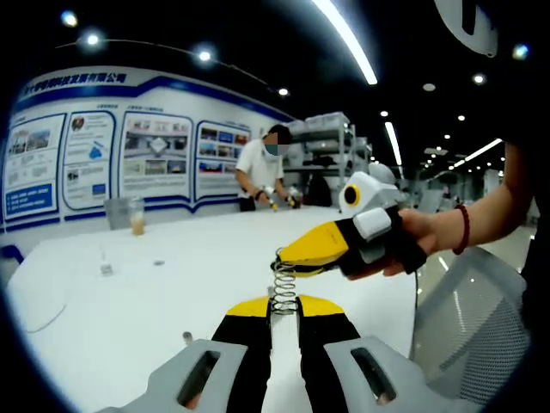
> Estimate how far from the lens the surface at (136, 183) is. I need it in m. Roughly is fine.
approx. 1.6 metres
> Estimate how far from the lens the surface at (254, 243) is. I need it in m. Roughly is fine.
approx. 0.7 metres
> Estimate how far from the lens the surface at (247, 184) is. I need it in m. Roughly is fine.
approx. 1.5 metres
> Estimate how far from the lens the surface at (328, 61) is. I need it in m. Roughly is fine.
approx. 2.0 metres
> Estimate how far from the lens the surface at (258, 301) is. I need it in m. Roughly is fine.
approx. 0.1 metres
